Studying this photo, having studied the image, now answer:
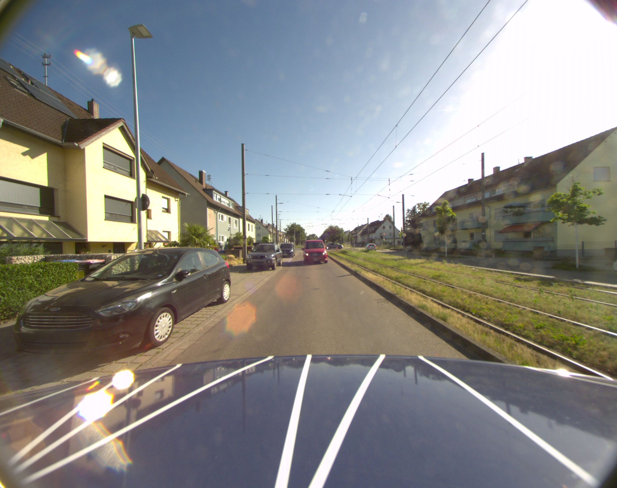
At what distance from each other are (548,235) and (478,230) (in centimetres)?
851

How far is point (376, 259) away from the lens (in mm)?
19448

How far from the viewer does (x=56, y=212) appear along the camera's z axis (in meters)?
10.2

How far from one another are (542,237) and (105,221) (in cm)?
3583

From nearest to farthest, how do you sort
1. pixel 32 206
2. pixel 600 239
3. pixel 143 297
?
pixel 143 297, pixel 32 206, pixel 600 239

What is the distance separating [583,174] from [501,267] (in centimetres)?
1546

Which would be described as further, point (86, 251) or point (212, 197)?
point (212, 197)

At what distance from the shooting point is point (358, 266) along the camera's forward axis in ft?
49.9

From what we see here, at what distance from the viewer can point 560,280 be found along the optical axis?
959 centimetres

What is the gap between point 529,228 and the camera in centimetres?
2169

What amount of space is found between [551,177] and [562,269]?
16.8m

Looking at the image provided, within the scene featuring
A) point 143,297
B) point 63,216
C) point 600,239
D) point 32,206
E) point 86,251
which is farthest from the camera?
point 600,239

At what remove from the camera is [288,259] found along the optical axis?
24.4 metres

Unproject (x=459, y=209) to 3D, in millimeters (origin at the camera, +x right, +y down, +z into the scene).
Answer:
(22605, -5600, 32765)

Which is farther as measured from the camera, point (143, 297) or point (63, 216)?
point (63, 216)

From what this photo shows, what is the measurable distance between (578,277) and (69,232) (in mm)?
24586

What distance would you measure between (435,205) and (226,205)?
39.6 meters

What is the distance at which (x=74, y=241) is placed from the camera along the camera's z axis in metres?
10.0

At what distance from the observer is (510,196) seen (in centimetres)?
2473

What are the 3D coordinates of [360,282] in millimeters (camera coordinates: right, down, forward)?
(2179, 1543, 9193)

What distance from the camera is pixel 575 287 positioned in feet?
26.5

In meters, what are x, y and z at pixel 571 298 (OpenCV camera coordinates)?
(7.11, 1.42, 5.88)

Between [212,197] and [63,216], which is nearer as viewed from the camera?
[63,216]
